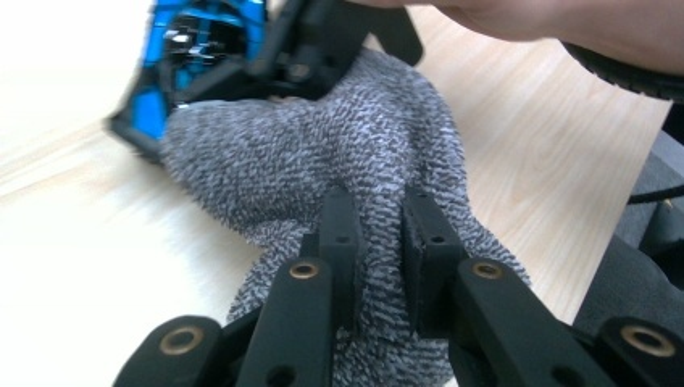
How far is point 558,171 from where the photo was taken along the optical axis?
0.876 feet

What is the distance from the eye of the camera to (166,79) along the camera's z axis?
0.584 ft

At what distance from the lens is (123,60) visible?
0.21 meters

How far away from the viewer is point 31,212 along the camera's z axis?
16.4 cm

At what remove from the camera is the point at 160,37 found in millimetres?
191

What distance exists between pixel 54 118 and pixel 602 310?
409 millimetres

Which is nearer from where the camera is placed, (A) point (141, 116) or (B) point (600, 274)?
(A) point (141, 116)

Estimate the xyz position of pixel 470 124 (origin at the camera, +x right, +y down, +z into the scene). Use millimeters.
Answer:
(96, -52, 261)

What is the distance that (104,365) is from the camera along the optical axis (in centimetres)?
14.8

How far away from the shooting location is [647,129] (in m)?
0.32

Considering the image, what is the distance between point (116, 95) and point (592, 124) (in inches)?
14.16

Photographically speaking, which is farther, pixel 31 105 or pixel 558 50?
pixel 558 50

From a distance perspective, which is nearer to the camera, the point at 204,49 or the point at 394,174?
the point at 394,174

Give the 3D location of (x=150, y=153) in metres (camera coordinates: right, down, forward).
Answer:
(-0.087, -0.018, 0.159)

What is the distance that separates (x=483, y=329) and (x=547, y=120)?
0.29 meters

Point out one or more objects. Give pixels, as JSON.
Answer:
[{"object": "grey knit sock", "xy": [321, 153]}]

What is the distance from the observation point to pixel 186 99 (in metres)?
0.15

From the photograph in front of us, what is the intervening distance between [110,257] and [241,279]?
6.2 cm
